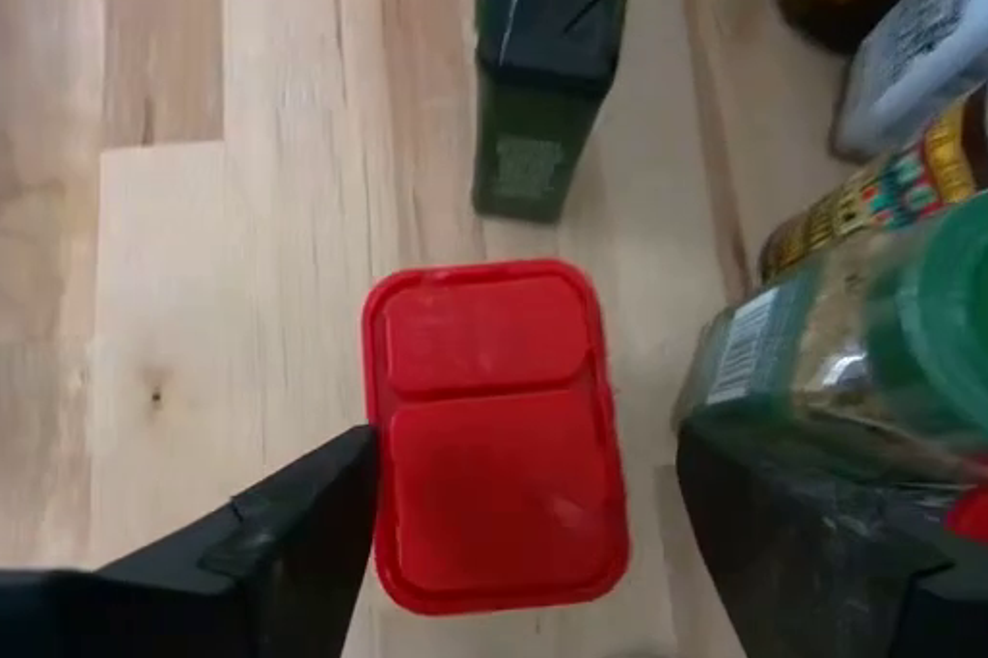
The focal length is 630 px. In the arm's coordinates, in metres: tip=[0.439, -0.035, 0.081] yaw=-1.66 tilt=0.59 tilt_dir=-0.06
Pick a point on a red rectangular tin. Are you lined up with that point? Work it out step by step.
Red rectangular tin: at (494, 437)
Where the gripper would land: (523, 447)
Error right in the picture ≈ -0.005 m
Error up in the picture ≈ 0.003 m
Picture right, in the arm's axes = (cos(yaw), sin(yaw)) = (cos(-1.66), sin(-1.66)) = (-0.089, -0.996)
Picture up, in the arm's axes = (-sin(yaw), cos(yaw)) = (0.996, -0.089)
Move = error right * picture right + error up * picture up = -0.005 * (-0.089, -0.996) + 0.003 * (0.996, -0.089) = (0.003, 0.005) m
Target = tip + move = (0.439, -0.035) + (0.003, 0.005) = (0.442, -0.030) m
Distance to move = sqrt(0.003^2 + 0.005^2) = 0.006 m
Lined up (within 0.02 m)? 0.006 < 0.02, so yes
